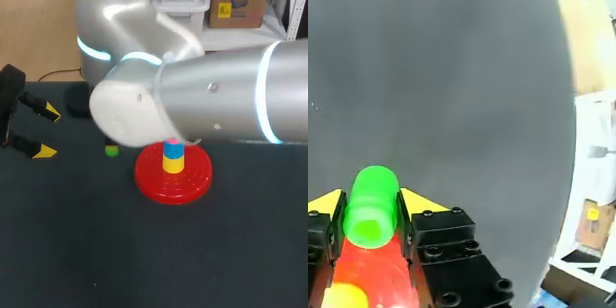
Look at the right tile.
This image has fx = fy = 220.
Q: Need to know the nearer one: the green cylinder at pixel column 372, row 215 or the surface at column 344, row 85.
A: The green cylinder at pixel column 372, row 215.
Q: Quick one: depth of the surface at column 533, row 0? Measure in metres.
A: 0.264 m.
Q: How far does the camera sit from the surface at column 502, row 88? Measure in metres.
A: 0.236 m.
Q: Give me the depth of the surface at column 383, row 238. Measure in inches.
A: 3.8 in.
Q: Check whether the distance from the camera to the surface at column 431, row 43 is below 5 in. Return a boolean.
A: False
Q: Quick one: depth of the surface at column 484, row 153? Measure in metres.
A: 0.232 m.
